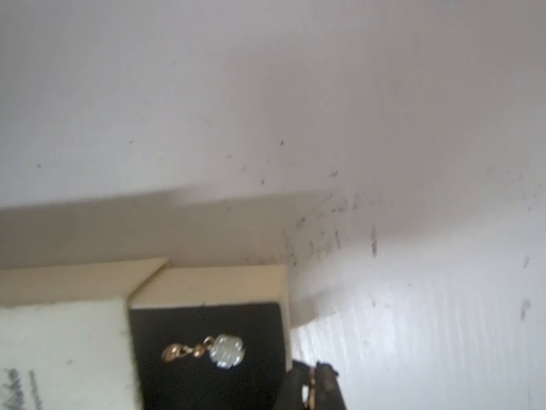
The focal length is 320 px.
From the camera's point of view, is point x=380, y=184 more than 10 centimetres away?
Yep
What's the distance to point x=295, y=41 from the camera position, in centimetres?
Roughly 13.1 centimetres from the viewpoint.
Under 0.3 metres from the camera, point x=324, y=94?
Yep
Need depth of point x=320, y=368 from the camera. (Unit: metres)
Its depth is about 0.098 metres.
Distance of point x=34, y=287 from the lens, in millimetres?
It's about 123 millimetres away.
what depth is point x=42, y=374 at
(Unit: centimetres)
Approximately 11.2 centimetres.
